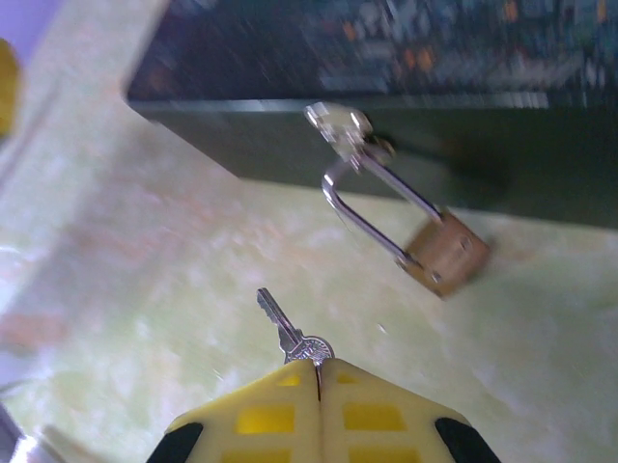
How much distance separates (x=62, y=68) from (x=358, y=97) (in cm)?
48.7

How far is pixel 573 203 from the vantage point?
12.9cm

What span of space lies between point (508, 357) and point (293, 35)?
0.483 feet

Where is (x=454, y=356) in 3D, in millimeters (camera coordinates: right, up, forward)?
(59, -52, 155)

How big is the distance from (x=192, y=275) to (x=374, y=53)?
176mm

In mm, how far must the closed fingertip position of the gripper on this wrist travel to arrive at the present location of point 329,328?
93

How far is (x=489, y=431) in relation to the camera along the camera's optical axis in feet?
0.463

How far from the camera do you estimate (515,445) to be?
0.447 feet

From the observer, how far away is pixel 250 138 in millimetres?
167

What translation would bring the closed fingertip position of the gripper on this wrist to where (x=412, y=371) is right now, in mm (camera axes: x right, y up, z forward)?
(42, -23, 68)

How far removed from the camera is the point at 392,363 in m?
0.165

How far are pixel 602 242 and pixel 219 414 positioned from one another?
15.3 cm

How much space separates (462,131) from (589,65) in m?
0.032

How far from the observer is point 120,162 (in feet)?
1.053

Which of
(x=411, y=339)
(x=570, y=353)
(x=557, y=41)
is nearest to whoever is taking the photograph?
(x=557, y=41)

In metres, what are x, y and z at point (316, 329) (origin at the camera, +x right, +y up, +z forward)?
(0.002, -0.049, 0.188)

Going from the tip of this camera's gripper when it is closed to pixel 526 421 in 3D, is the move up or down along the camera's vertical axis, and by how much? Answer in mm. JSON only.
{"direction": "down", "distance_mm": 33}

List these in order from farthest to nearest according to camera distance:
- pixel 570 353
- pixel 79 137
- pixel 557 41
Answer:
pixel 79 137
pixel 570 353
pixel 557 41

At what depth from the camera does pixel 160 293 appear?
24.7 cm

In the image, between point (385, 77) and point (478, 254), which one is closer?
point (385, 77)

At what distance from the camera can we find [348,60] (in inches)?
4.69

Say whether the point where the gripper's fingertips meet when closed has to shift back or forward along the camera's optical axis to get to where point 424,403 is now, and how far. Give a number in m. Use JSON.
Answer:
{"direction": "back", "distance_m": 0.025}

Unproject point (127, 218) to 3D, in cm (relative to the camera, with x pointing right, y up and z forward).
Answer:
(-14.3, 1.1, 29.0)

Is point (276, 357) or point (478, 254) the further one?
point (276, 357)

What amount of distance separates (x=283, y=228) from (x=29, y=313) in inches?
9.80

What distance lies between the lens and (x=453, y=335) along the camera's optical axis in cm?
15.8

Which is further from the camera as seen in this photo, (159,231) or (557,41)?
(159,231)
